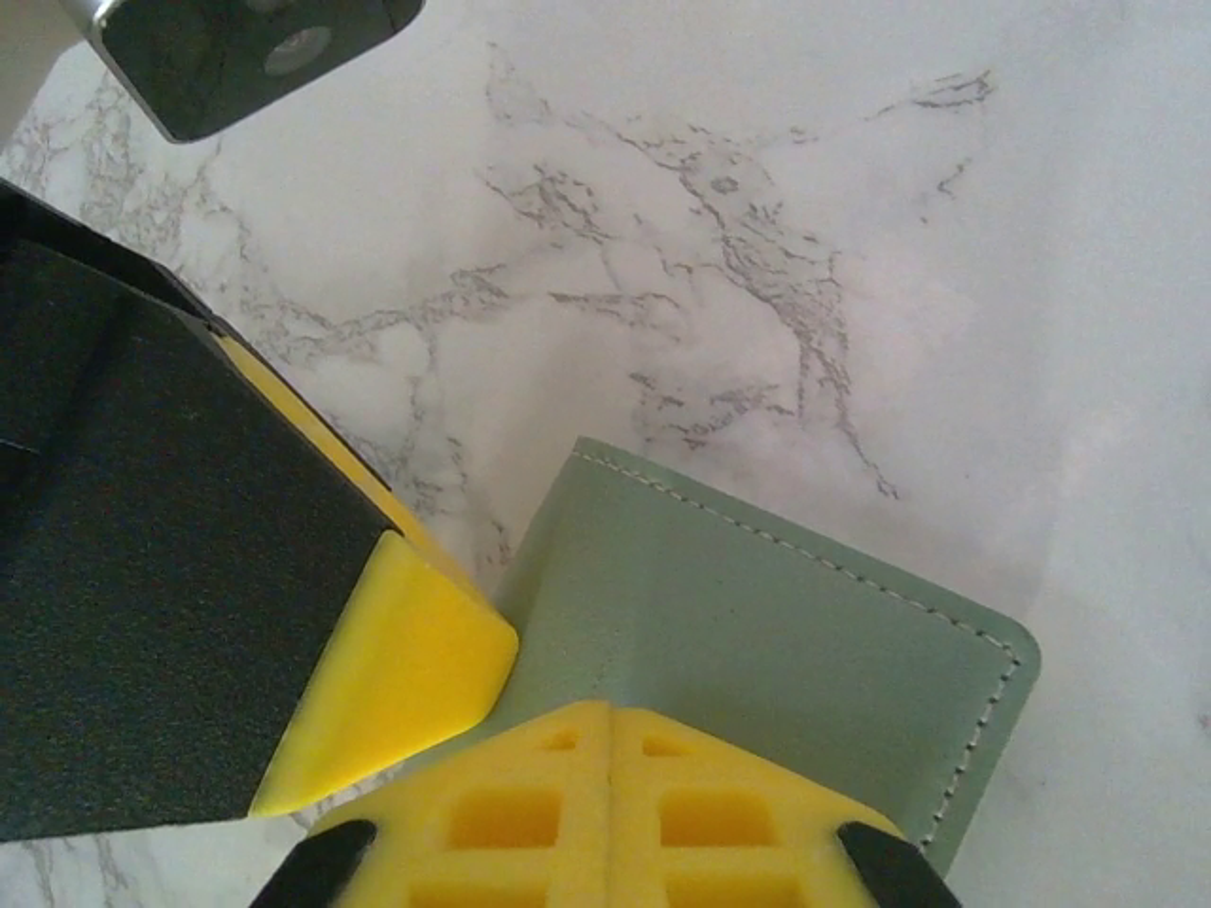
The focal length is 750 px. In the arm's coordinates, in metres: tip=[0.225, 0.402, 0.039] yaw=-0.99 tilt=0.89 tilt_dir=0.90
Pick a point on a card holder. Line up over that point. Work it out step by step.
Card holder: at (795, 625)
Going straight down, the gripper lands at: (673, 753)
Error right in the image ≈ 0.024 m
Error up in the image ≈ 0.014 m
Image right, in the arm's axes = (cos(yaw), sin(yaw)) = (cos(-0.99), sin(-0.99)) = (0.549, -0.836)
Image up, in the arm's axes = (-sin(yaw), cos(yaw)) = (0.836, 0.549)
Move = error right × image right + error up × image up = 0.024 × (0.549, -0.836) + 0.014 × (0.836, 0.549) = (0.025, -0.012) m
New position = tip + move = (0.225, 0.402) + (0.025, -0.012) = (0.250, 0.390) m
Distance to move = √(0.025² + (-0.012)²) = 0.028 m
Lined up before moving (within 0.02 m)? 0.028 ≥ 0.02, so no
